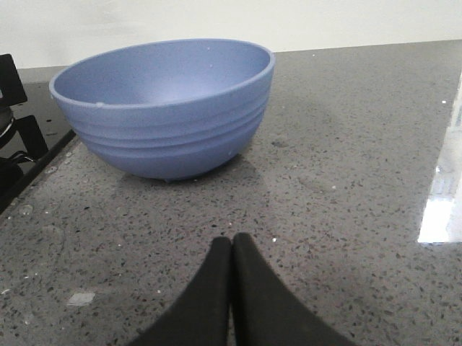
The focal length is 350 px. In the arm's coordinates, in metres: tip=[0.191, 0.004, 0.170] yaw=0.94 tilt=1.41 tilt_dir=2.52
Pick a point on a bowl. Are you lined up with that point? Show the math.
Bowl: pixel (166, 109)
Spot straight below the gripper: below the image
Gap right in the image ≈ -0.030 m
Gap up in the image ≈ 0.083 m
Image right, in the arm's axes = (cos(yaw), sin(yaw)) = (cos(0.94), sin(0.94)) = (0.590, 0.808)
Image up, in the arm's axes = (-sin(yaw), cos(yaw)) = (-0.808, 0.590)
Move = gap right × image right + gap up × image up = -0.030 × (0.590, 0.808) + 0.083 × (-0.808, 0.590) = (-0.085, 0.025) m
Goal = tip + move = (0.191, 0.004) + (-0.085, 0.025) = (0.106, 0.029) m
Length of the move = √((-0.085)² + 0.025²) = 0.089 m
Lined up (within 0.02 m)? 0.089 ≥ 0.02, so no
